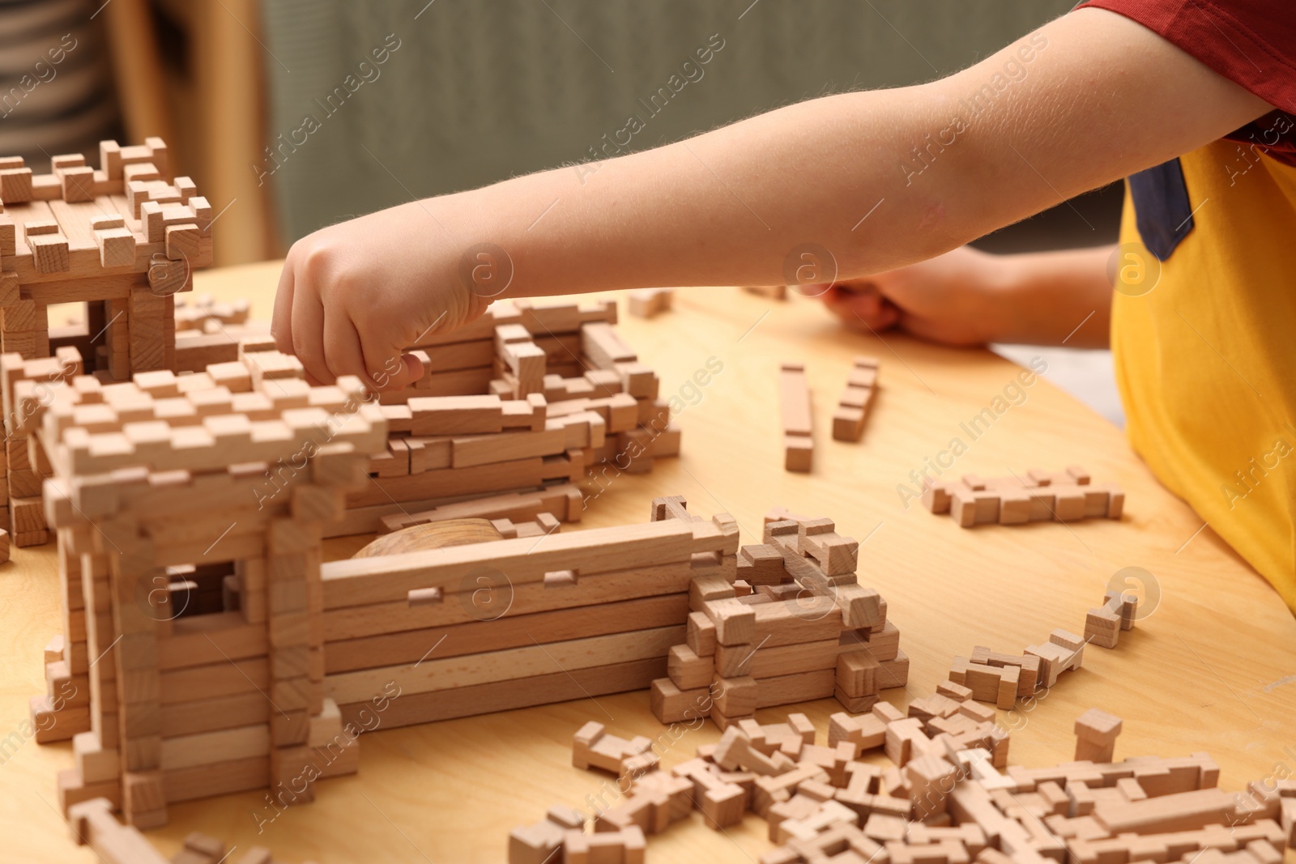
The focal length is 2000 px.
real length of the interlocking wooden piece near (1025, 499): 10 centimetres
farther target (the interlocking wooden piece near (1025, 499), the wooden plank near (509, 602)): the interlocking wooden piece
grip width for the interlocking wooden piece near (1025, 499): 2 centimetres
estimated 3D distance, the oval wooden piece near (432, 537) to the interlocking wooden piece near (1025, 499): 29 centimetres
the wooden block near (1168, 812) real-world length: 5 centimetres
